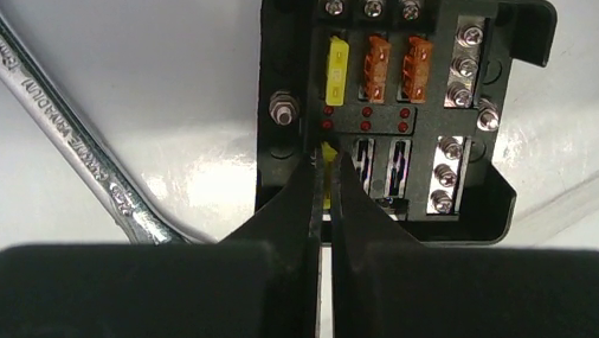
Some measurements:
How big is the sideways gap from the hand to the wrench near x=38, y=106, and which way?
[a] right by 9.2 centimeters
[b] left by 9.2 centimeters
b
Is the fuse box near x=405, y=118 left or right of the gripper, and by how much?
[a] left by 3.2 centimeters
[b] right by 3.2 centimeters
b
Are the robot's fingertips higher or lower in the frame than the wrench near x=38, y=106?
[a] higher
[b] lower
b
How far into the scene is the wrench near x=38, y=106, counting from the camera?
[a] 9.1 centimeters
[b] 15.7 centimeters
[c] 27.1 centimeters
b
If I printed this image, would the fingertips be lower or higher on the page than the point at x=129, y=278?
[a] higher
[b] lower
a
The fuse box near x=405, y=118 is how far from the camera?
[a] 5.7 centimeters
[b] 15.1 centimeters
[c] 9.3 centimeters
b
